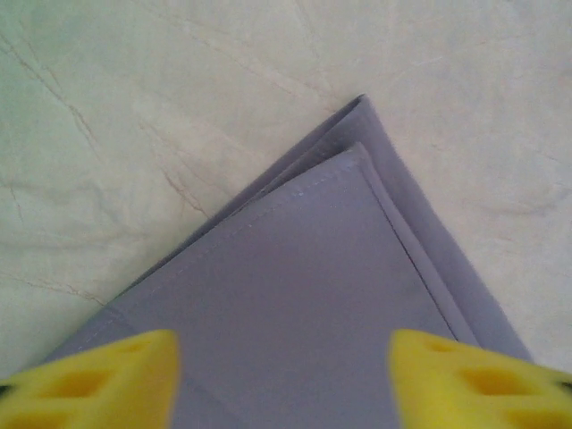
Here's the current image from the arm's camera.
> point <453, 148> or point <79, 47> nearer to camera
point <79, 47>
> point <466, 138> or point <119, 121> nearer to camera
point <119, 121>
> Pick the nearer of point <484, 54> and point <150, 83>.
point <150, 83>
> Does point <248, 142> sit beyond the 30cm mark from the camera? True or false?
False.
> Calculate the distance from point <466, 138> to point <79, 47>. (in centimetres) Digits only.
19.3
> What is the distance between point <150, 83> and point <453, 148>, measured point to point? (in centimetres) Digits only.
15.6
